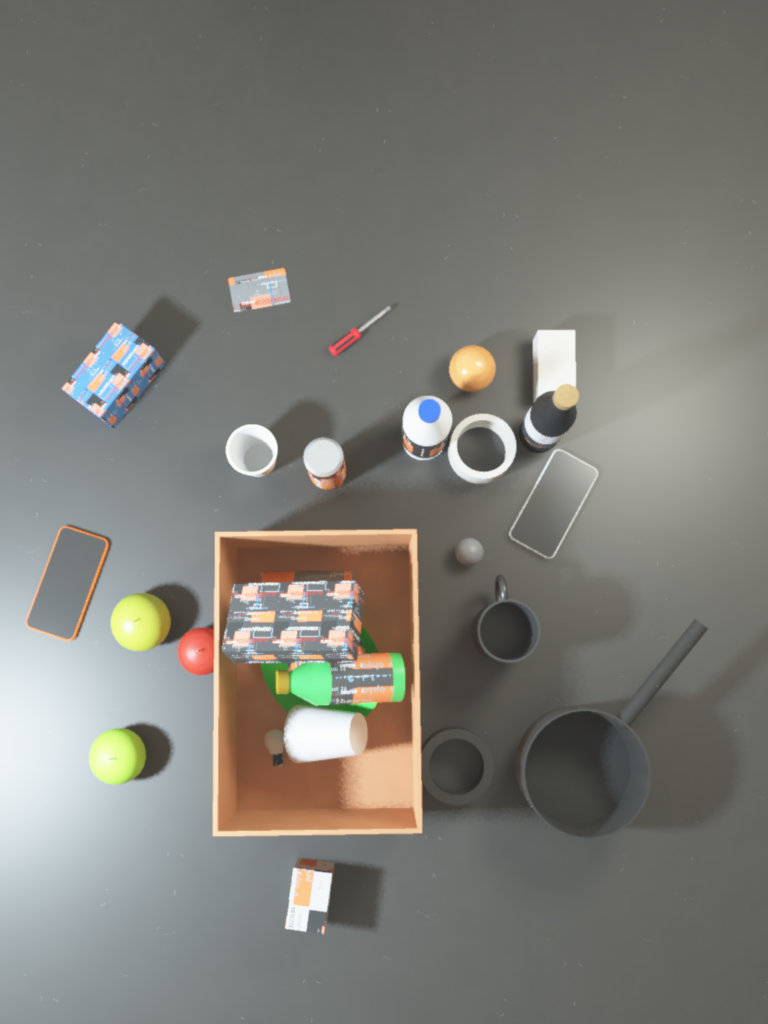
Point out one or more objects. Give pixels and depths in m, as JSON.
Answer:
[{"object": "bottle", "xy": [347, 680], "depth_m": 1.296}, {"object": "ball", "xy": [472, 368], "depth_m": 1.467}]

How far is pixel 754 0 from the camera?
5.286ft

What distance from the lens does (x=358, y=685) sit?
1299 millimetres

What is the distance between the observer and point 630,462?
151.7 cm

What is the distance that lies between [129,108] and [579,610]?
1021mm

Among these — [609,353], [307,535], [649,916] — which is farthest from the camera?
[609,353]

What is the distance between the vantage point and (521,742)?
1.447 m

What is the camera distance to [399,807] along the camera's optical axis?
1.450 meters

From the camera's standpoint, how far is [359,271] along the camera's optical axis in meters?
1.553

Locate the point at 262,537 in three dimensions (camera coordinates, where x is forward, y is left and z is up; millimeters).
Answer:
(1351, 159, -33)

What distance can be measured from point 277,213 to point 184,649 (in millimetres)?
667

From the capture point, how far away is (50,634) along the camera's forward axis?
4.838 ft

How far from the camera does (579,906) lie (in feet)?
4.711

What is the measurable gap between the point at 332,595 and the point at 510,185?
71.1cm

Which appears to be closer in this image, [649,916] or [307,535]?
[307,535]

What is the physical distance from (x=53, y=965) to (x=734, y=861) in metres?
0.957

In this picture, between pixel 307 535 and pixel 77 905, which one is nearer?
pixel 307 535

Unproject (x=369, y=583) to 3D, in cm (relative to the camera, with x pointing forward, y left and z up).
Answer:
(149.0, 2.1, -10.3)
